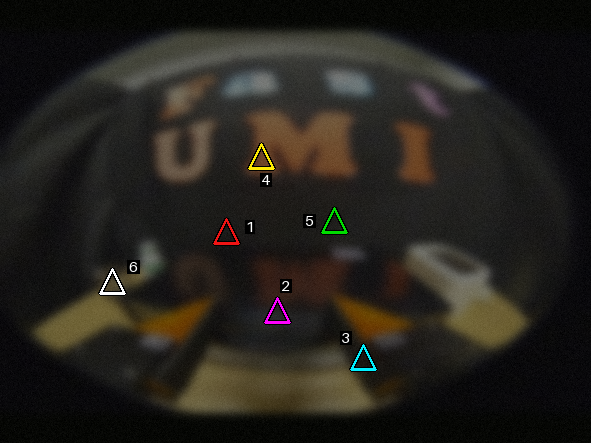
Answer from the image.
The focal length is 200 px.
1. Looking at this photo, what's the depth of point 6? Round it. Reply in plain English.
Close to 29 cm.
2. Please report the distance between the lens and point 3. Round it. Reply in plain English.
It's about 7 cm away.
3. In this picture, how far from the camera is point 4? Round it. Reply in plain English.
Around 60 cm.
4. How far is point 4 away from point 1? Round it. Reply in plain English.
Around 31 cm, point to point.
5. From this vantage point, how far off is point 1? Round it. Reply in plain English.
Somewhere near 67 cm.
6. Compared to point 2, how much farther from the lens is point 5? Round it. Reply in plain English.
Depth difference is 48 cm.
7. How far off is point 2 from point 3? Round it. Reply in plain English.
About 10 cm.
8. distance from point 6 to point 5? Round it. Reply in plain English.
Approximately 65 cm.
